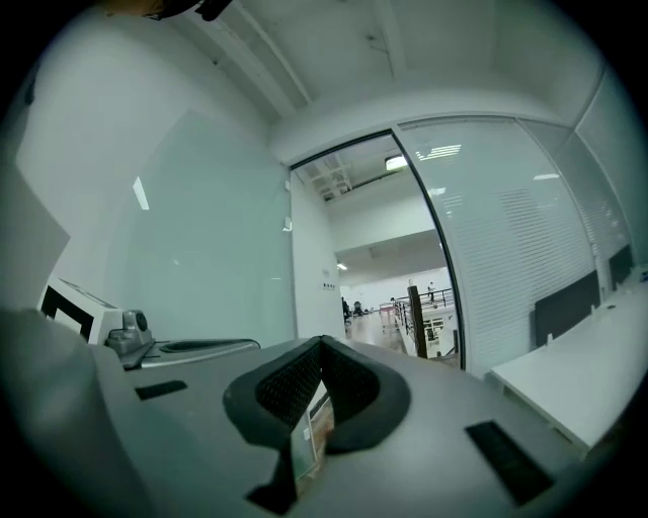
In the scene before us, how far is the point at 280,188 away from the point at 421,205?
240.8 cm

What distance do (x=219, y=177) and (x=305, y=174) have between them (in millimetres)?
1780

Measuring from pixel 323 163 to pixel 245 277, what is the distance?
210.8 cm

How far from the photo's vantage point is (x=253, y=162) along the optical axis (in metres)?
1.20

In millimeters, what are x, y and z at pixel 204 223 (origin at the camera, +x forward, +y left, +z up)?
(742, 697, 216)

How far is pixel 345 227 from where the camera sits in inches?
112.15

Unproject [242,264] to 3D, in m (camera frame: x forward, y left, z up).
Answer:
(0.951, 0.545, -0.030)

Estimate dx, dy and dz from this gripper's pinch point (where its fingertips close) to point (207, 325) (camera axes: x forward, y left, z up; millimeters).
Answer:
(539, 601, -286)

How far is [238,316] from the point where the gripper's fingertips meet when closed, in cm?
93.8

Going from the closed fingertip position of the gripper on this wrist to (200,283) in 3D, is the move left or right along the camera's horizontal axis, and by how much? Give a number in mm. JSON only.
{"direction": "left", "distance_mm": 641}

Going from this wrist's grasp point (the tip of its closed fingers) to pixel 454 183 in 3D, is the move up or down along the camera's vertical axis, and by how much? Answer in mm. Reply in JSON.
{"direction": "up", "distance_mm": 498}

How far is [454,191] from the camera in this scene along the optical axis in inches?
26.40

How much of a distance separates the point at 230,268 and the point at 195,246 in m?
0.24

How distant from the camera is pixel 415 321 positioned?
6.474 feet

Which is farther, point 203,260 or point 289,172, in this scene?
point 289,172

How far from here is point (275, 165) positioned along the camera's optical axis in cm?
130.6

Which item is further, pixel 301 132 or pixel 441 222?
pixel 301 132

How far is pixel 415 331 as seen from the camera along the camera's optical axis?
6.418 ft

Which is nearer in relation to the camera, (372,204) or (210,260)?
(210,260)

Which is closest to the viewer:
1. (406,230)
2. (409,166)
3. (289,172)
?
(409,166)

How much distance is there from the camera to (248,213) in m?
1.08

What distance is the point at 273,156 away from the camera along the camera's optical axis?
135.0 cm

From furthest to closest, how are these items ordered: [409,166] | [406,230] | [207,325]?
[406,230]
[409,166]
[207,325]

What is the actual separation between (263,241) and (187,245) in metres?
0.58

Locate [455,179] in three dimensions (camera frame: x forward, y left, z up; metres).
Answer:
(0.673, -0.771, 0.475)

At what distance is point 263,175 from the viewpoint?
1303 mm

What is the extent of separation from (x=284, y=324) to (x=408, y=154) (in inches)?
55.29
